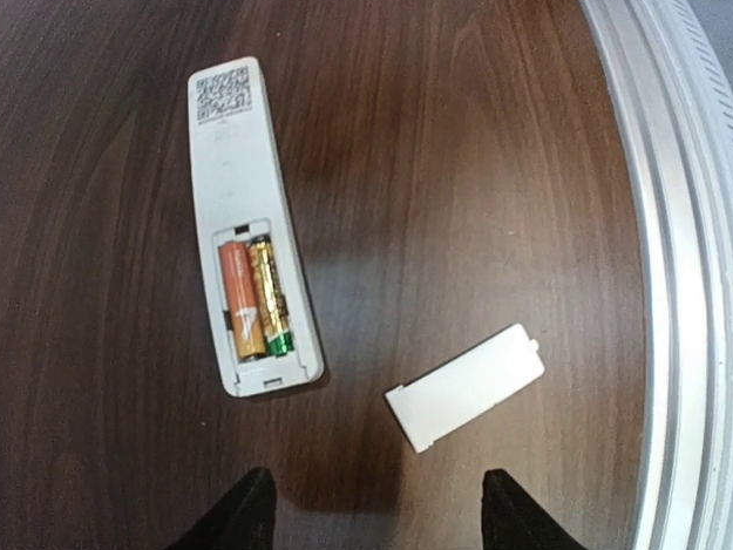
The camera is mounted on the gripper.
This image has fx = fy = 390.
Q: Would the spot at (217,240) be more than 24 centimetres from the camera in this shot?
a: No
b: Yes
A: a
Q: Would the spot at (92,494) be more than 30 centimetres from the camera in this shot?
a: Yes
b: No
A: b
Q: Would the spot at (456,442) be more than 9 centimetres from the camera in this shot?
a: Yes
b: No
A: a
